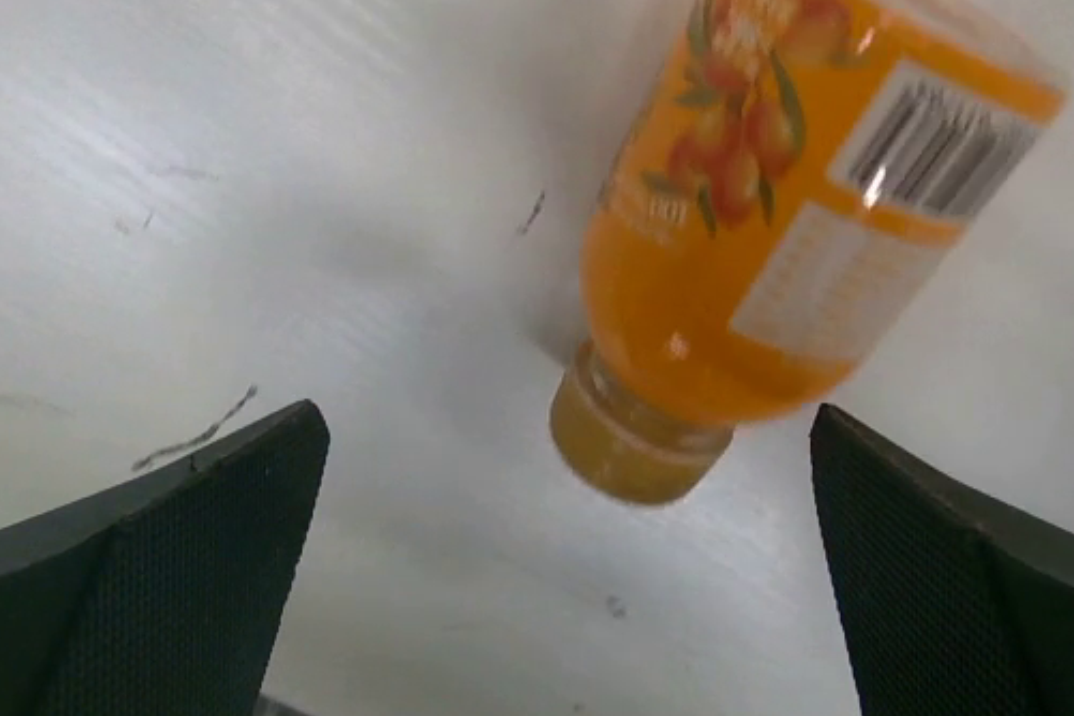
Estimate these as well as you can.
As a diptych made by cutting this image in two, which panel omits the orange bottle near (837, 114), left or right?
[A] right [B] left
Answer: [B] left
If the frame stays fixed, which way must the picture move to put the barcode upward in the centre, left or right?
[A] left [B] right
Answer: [A] left
